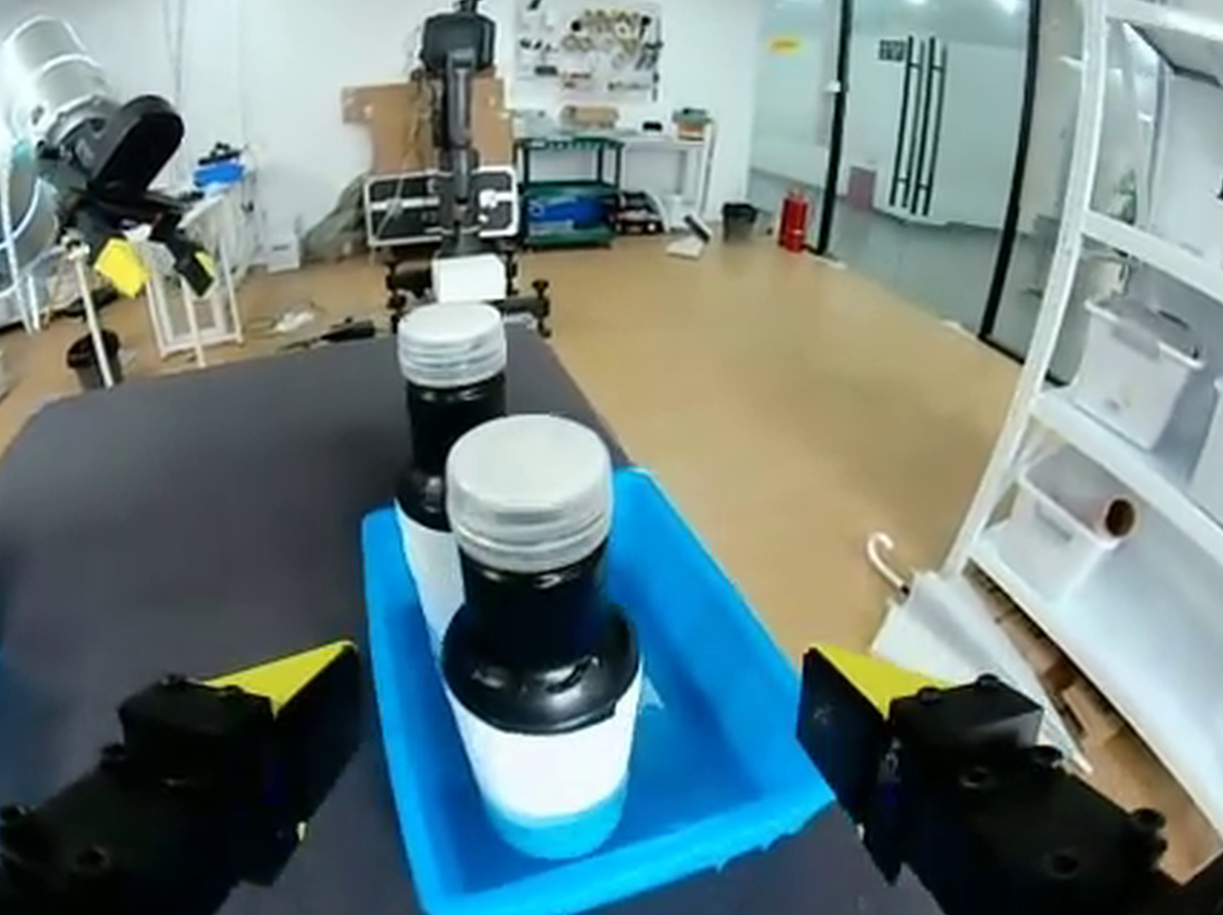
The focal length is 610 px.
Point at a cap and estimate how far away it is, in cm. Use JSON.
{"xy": [530, 502], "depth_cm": 13.3}
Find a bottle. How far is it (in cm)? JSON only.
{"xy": [542, 660], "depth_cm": 15.8}
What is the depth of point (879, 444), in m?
1.995
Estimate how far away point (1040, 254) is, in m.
2.478
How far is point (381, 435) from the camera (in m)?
0.518
